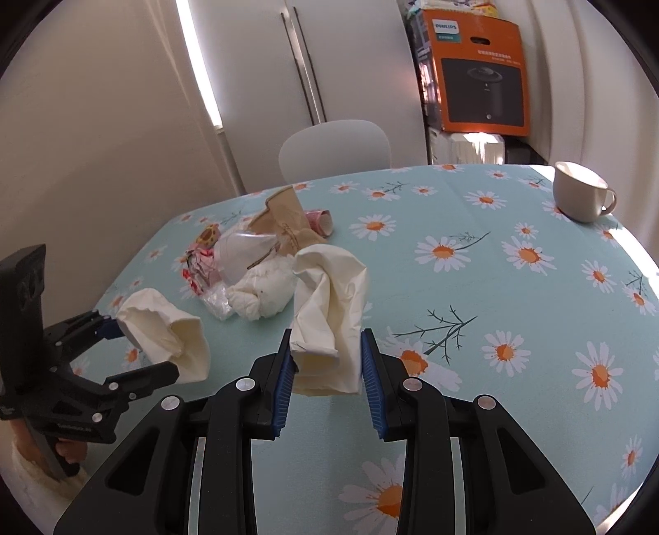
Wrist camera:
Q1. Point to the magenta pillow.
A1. I don't see a magenta pillow.

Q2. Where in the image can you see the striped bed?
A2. I'd need a view that shows the striped bed, and this one doesn't.

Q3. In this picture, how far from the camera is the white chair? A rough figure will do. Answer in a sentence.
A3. The white chair sits 0.80 m from the camera.

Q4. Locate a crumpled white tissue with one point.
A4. (330,288)

